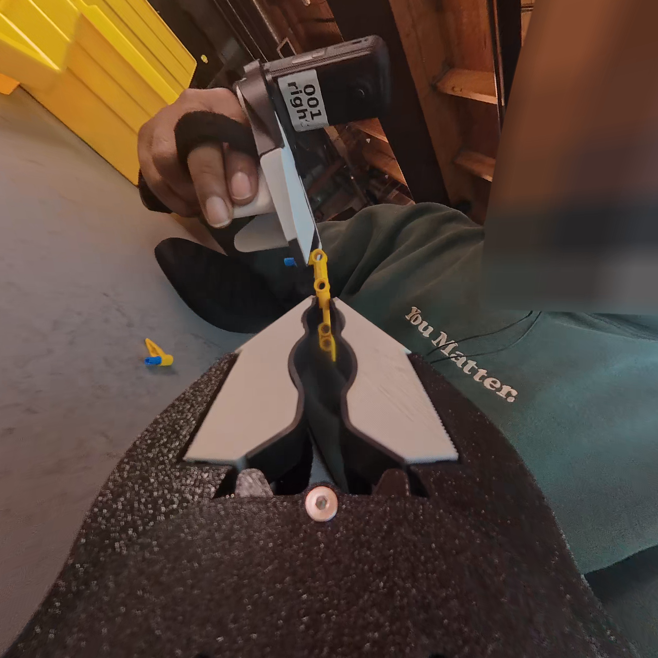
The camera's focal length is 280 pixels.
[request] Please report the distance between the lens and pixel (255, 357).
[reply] It's about 9.4 cm away.
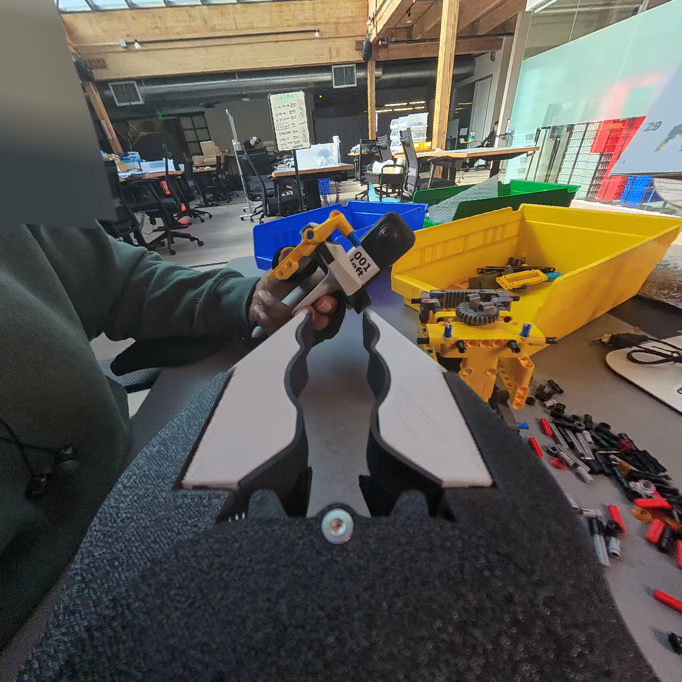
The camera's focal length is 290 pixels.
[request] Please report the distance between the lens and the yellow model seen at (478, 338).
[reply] It's about 18.9 cm away.
